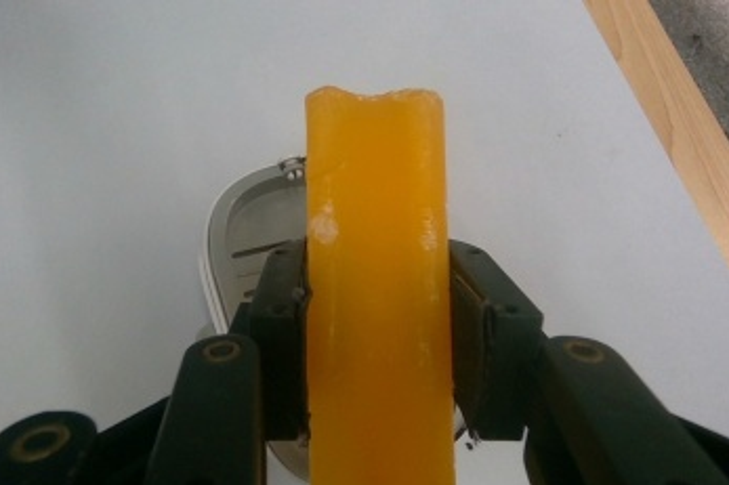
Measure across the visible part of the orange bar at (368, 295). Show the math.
Actual size ≈ 2.7 cm
Opposite edges: (312, 297), (448, 294)
Apparent size = √((448 - 312)² + (297 - 294)²) = 136 px
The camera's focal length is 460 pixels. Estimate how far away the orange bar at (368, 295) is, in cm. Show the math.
Depth = focal length × actual size / apparent size = 460 × 2.7 / 136 = 9.1 cm
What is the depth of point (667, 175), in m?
0.244
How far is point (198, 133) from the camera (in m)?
0.235
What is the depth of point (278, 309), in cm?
8.0
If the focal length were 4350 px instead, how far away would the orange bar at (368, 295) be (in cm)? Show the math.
Depth = focal length × actual size / apparent size = 4350 × 2.7 / 136 = 86.4 cm
